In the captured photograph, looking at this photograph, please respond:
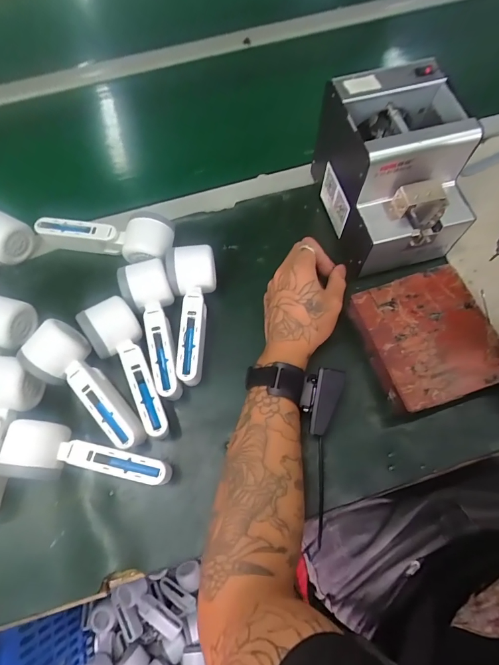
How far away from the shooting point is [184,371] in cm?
40.4

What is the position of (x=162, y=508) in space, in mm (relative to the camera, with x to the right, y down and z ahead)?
(-88, 178, 381)

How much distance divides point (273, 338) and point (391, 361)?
0.127 m

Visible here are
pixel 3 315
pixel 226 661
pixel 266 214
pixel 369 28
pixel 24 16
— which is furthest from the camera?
pixel 24 16

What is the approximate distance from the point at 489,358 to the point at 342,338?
0.501 feet

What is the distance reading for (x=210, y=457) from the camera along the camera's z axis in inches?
15.99

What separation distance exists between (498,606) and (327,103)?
0.486 m

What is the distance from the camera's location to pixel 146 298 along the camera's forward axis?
1.420 ft

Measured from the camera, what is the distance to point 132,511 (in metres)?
0.382

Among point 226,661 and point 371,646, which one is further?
point 371,646

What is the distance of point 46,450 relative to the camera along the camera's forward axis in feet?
1.210

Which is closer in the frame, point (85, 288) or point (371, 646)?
point (371, 646)

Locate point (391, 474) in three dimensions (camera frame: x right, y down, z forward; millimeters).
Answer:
(148, 148, 392)

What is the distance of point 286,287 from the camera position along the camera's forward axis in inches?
15.75

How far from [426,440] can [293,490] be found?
16.5cm

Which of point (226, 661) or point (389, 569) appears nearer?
point (226, 661)

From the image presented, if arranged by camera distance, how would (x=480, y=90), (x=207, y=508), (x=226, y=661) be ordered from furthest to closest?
(x=480, y=90) > (x=207, y=508) > (x=226, y=661)

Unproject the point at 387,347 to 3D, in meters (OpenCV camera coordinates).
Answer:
(0.148, 0.016, 0.405)

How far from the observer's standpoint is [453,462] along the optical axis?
39.1 cm

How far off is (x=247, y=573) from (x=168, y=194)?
0.818m

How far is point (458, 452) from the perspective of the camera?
39.5cm

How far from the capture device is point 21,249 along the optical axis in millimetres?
481

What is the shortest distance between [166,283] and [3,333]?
18.9 centimetres
